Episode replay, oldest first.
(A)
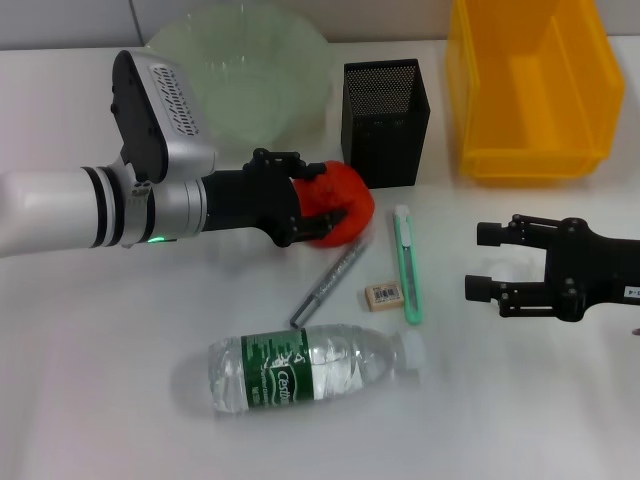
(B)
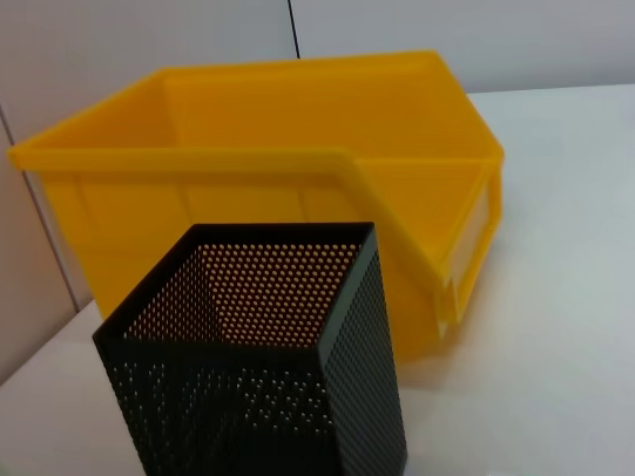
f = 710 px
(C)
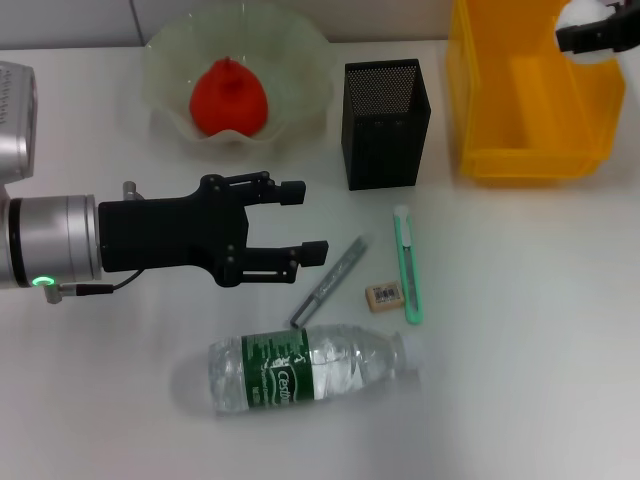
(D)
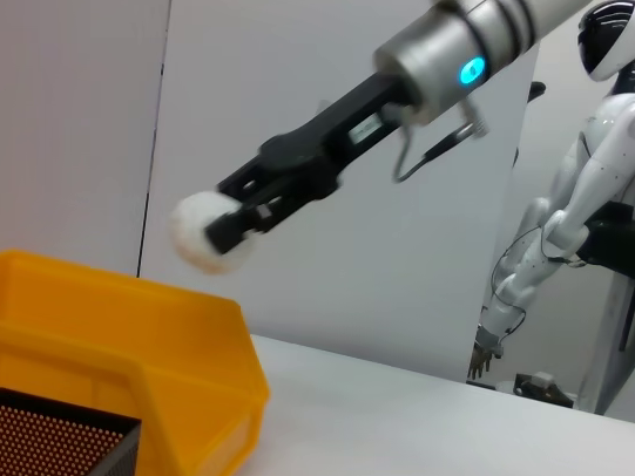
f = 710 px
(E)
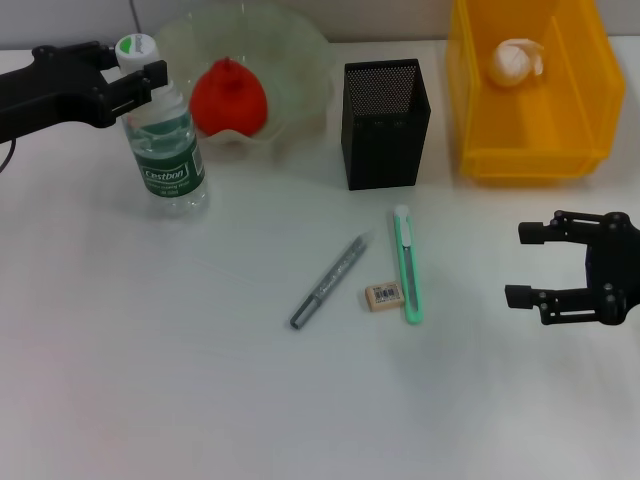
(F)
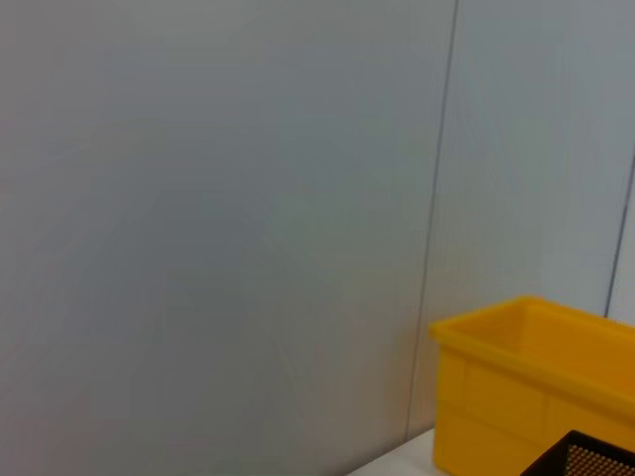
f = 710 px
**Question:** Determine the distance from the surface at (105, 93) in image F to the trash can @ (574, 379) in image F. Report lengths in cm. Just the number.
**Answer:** 33

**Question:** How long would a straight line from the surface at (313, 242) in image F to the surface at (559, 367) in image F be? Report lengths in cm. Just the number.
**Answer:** 26

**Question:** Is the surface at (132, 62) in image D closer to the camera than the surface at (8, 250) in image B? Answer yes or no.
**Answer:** No.

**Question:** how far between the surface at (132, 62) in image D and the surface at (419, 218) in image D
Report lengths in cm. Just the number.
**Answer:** 35

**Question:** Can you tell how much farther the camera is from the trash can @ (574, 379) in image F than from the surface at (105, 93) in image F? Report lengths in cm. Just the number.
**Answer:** 11

